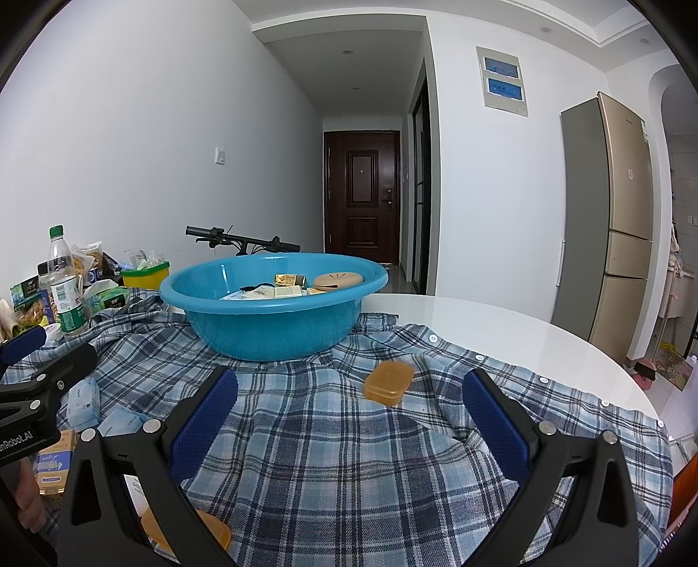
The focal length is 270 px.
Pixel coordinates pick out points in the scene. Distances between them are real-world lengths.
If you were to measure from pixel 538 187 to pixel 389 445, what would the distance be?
1.815 m

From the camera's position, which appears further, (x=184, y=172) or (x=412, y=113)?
(x=412, y=113)

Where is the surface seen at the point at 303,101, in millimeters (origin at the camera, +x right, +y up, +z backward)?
(-542, 2342, -2667)

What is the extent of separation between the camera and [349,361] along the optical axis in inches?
13.35

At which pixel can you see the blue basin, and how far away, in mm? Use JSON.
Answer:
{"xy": [271, 323], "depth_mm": 273}

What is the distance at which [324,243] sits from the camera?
4.351 m

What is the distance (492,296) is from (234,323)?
169.8 centimetres

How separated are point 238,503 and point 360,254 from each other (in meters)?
4.305

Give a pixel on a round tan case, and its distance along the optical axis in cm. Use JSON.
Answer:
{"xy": [338, 280], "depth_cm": 41.2}

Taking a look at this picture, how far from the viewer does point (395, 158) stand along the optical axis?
3.785m

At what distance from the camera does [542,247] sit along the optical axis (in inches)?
55.99

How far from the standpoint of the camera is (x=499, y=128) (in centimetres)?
124.1

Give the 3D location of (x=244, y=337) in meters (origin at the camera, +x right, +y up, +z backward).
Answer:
(-0.115, -0.051, -0.281)

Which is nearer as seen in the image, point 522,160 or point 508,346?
point 508,346

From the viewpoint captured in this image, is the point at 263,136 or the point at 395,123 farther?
the point at 395,123

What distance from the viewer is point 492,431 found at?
0.071 m

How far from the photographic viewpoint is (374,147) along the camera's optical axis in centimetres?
377.9

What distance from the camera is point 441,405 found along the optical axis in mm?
230

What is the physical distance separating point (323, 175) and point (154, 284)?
3.959m

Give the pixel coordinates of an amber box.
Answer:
(218, 528)
